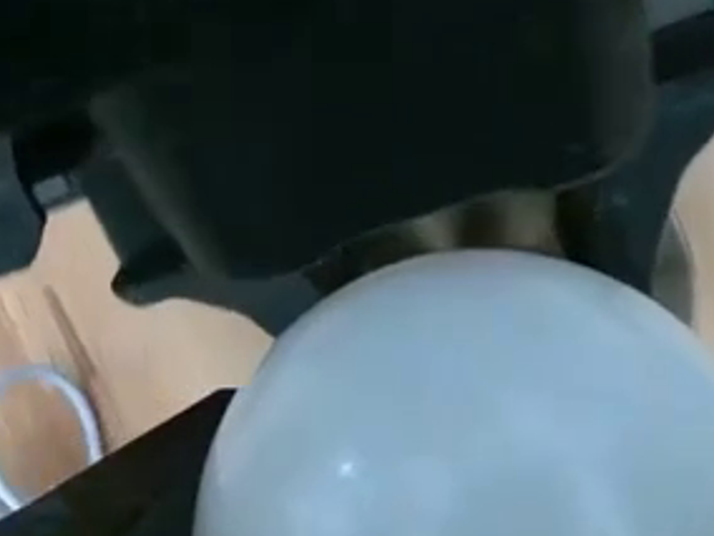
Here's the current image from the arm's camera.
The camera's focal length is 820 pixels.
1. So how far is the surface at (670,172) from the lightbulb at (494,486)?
8.1 centimeters
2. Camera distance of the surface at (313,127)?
6.7 centimeters
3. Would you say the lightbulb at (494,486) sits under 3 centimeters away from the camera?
no
